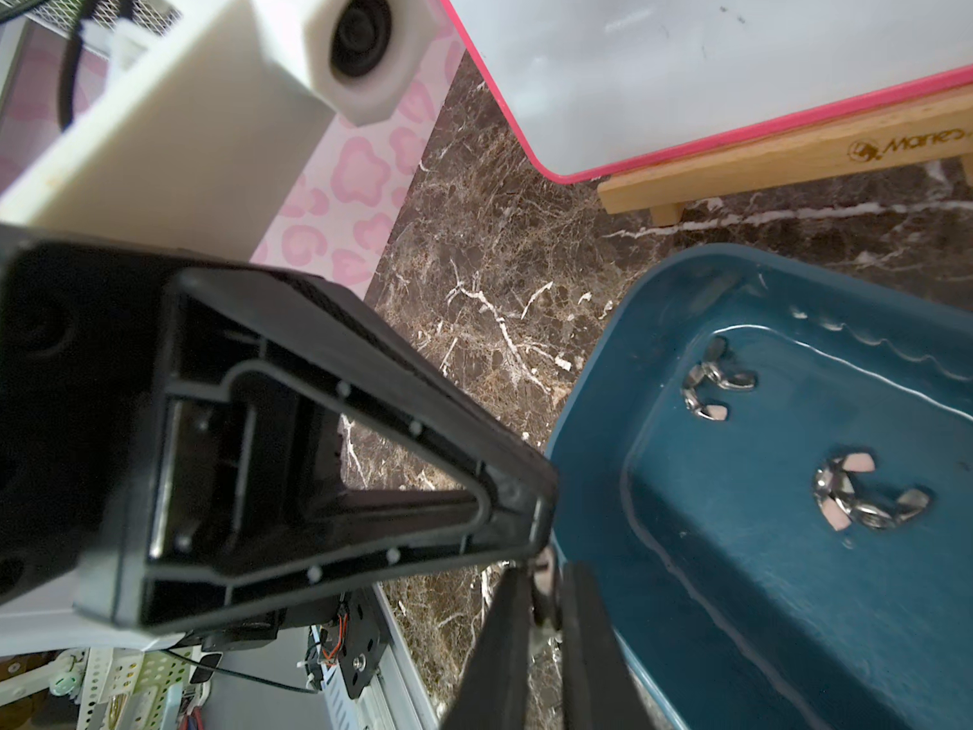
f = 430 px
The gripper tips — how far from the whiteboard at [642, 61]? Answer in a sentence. Measured from the fingertips, the whiteboard at [642, 61] is 227 millimeters away.
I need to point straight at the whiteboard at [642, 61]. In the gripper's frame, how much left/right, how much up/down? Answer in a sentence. In the gripper's frame, pointing the fingers straight at the whiteboard at [642, 61] calls for a shift of 51 millimeters to the right and 110 millimeters up.
